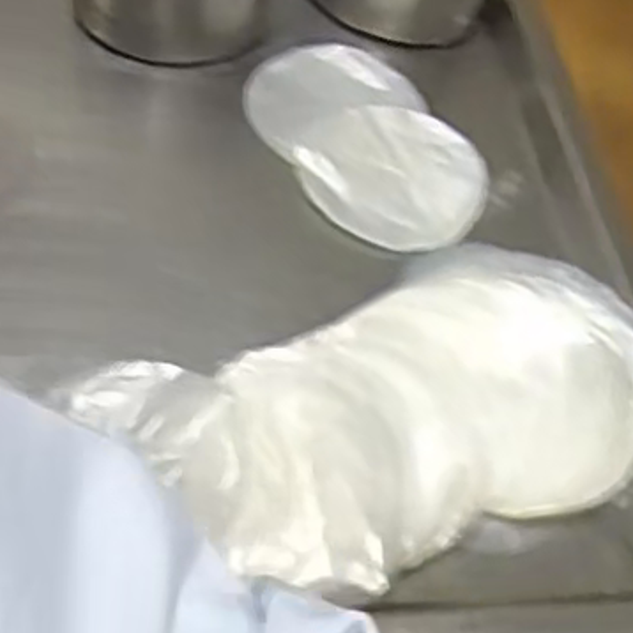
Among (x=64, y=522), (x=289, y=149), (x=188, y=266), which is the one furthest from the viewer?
(x=289, y=149)

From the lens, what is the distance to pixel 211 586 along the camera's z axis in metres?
0.315

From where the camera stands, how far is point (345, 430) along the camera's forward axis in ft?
1.725

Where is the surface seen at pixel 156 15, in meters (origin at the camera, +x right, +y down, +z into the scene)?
(-0.107, -0.201, 0.681)

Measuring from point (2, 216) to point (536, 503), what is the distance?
339mm

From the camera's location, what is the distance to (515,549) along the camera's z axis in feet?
1.793

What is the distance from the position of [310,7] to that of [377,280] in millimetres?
252

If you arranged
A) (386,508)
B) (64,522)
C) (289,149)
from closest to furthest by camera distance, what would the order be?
1. (64,522)
2. (386,508)
3. (289,149)

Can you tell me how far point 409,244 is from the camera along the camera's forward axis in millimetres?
645

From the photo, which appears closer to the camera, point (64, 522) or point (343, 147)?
point (64, 522)

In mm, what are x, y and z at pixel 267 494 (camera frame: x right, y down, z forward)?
(-24, 86, 517)

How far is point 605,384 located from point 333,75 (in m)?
0.293

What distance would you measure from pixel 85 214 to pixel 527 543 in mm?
311

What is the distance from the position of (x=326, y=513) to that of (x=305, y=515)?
10 millimetres

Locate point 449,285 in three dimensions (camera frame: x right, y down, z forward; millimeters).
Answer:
(73, -17, 579)

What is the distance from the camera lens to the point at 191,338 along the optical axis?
582 millimetres

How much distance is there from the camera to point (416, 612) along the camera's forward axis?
19.72 inches

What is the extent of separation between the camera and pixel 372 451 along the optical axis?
520 mm

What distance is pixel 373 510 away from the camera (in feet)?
1.680

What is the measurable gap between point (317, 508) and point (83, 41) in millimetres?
376

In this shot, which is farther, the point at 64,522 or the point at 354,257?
the point at 354,257

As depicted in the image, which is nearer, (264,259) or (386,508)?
(386,508)

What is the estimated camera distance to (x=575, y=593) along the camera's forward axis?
0.537 meters
